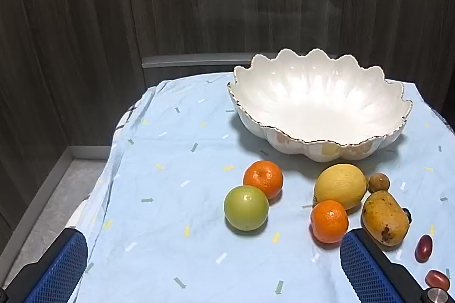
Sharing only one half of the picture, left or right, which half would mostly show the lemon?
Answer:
right
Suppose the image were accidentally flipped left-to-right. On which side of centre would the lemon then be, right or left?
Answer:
left
